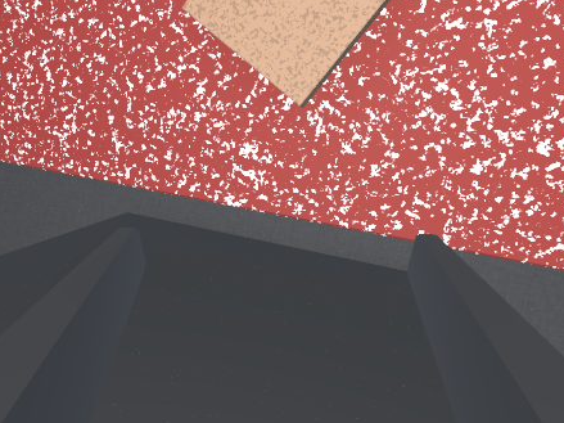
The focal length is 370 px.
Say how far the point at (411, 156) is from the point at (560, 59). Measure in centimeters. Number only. 11.9
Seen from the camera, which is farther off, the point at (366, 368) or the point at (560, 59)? point at (366, 368)
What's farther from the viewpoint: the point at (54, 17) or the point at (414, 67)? point at (54, 17)
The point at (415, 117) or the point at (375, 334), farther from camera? point at (375, 334)
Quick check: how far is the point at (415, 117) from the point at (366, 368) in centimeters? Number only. 55.6
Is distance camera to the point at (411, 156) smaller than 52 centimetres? Yep.
